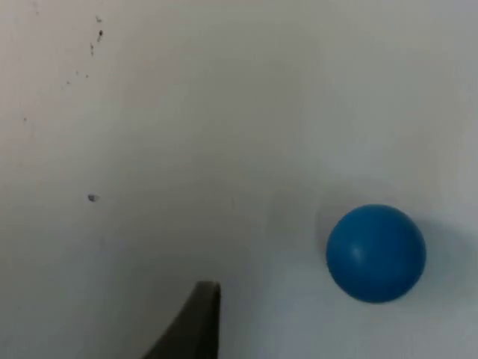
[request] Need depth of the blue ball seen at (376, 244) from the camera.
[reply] 0.196 m, roughly.
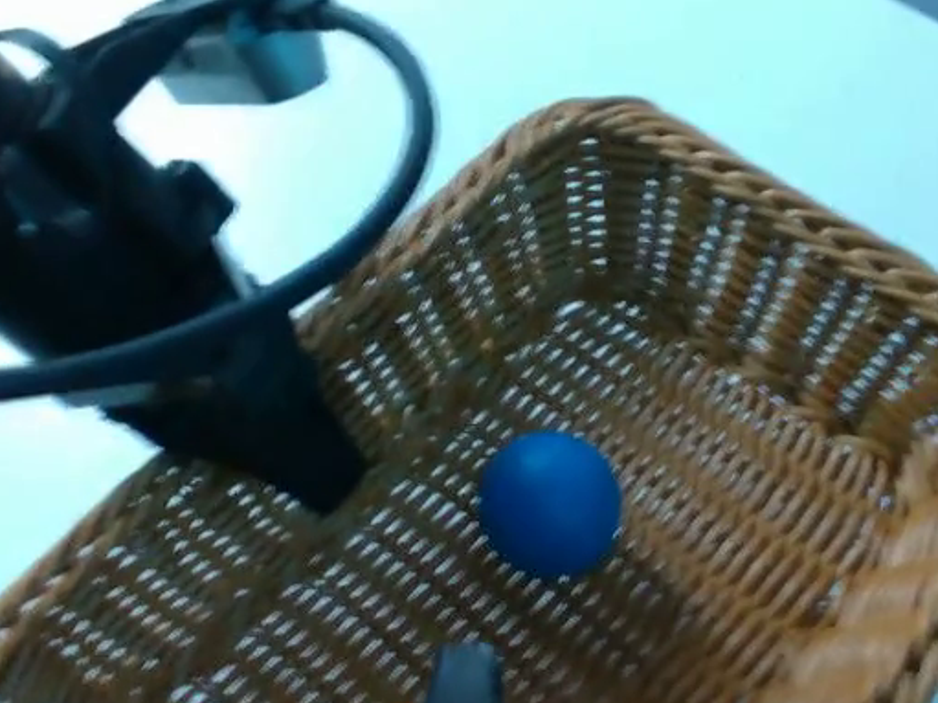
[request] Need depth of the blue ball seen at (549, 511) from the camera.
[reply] 0.359 m, roughly.
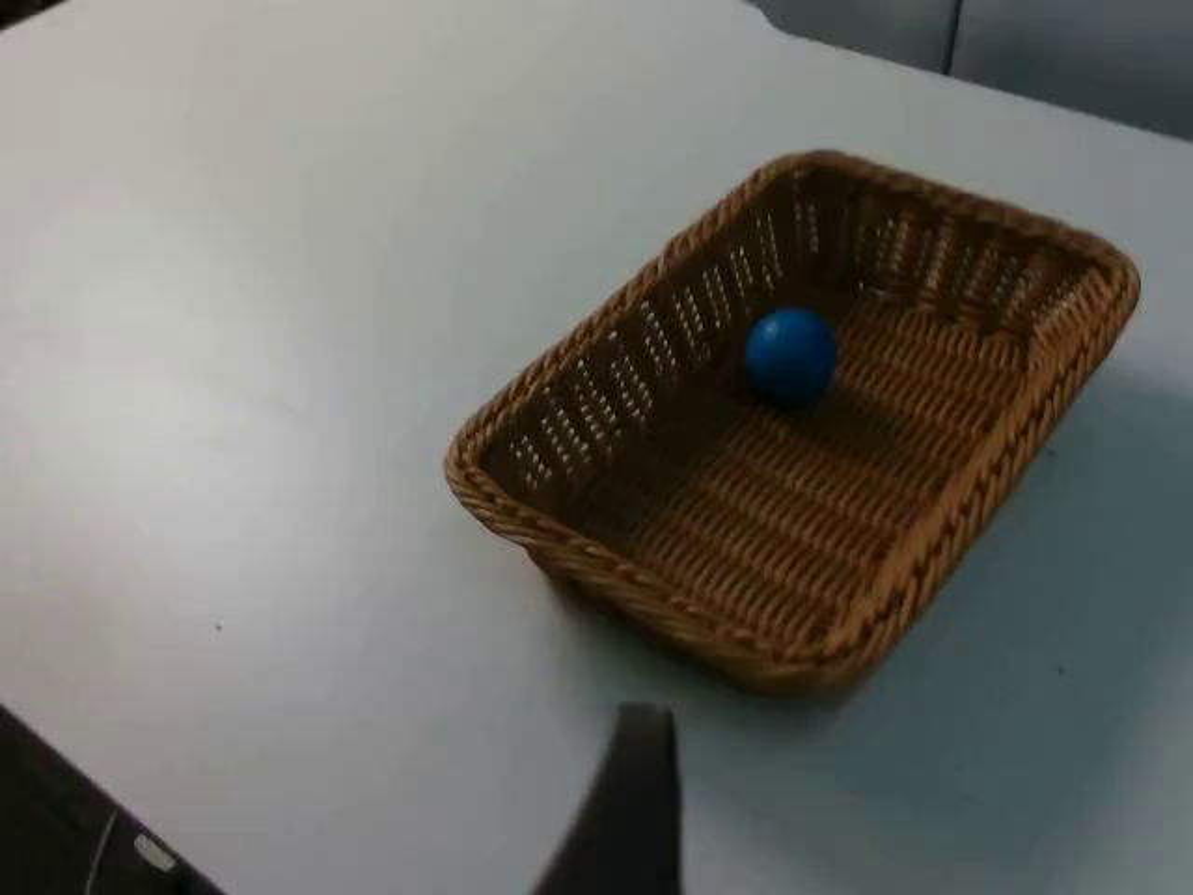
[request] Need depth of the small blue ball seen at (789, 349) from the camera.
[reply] 0.514 m, roughly.
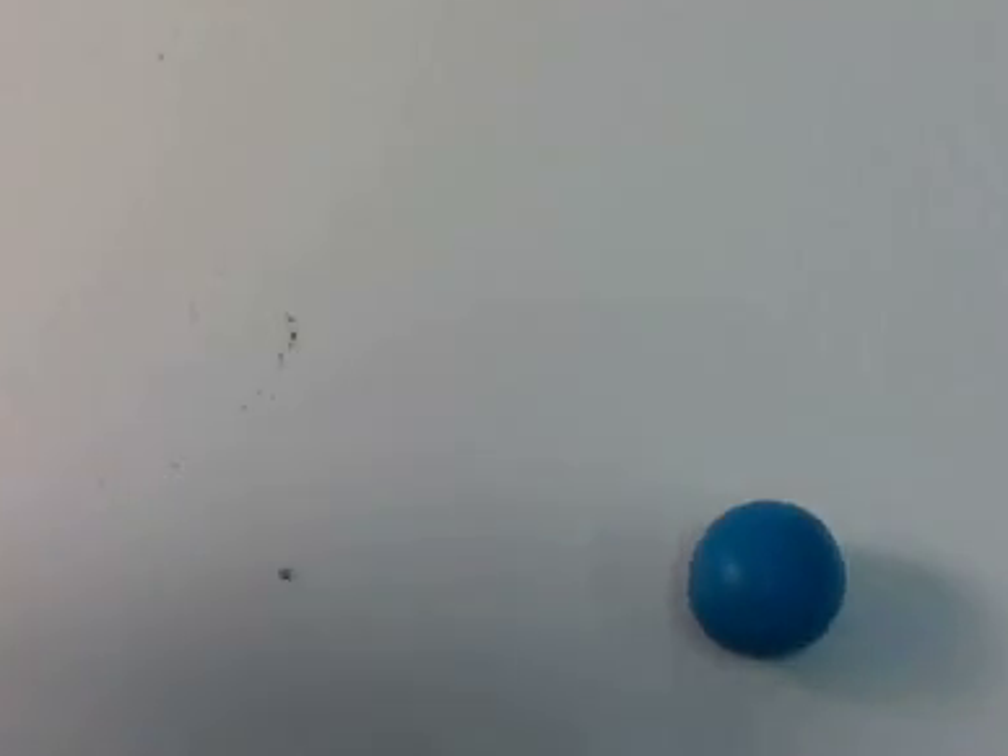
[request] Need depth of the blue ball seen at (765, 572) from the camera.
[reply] 0.422 m, roughly.
